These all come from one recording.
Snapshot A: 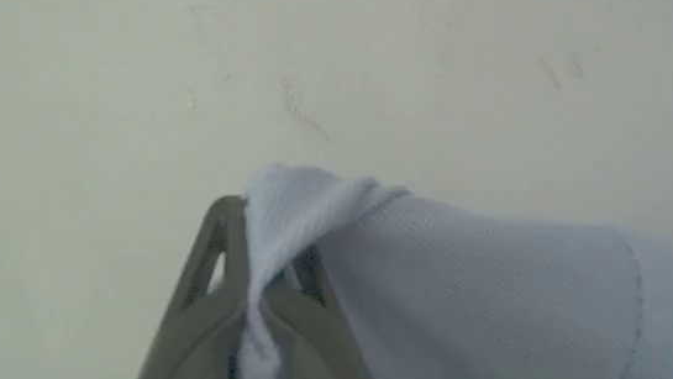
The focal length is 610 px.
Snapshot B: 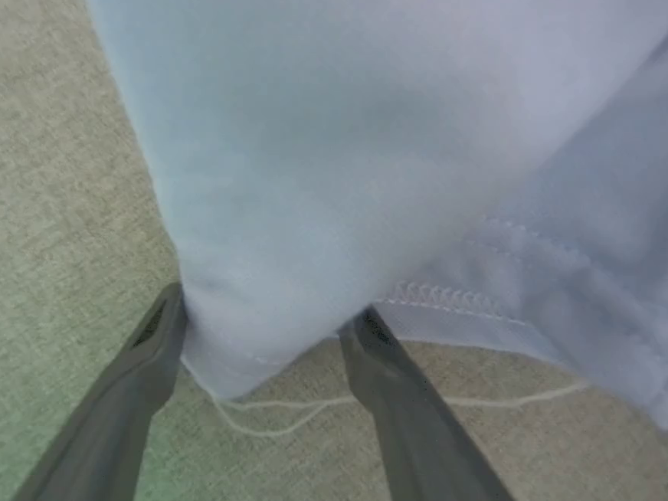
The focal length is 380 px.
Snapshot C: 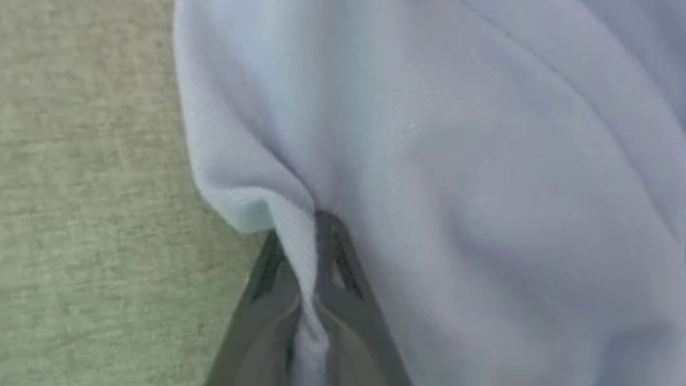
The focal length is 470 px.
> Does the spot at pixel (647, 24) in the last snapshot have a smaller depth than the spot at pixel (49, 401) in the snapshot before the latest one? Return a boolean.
False
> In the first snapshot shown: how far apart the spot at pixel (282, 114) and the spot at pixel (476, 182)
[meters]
0.084
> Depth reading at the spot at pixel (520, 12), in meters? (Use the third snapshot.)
0.095
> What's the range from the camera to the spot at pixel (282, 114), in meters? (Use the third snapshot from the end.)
0.226
